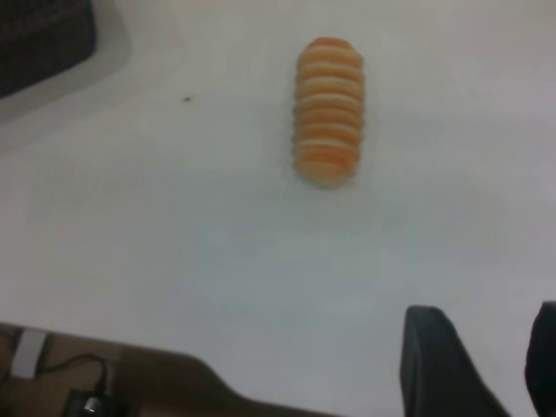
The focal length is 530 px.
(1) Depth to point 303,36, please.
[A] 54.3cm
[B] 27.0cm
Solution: [A] 54.3cm
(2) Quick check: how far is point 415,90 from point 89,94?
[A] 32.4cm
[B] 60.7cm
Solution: [A] 32.4cm
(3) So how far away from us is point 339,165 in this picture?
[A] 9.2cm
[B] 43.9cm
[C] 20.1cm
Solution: [B] 43.9cm
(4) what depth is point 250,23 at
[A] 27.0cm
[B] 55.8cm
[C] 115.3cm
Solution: [B] 55.8cm
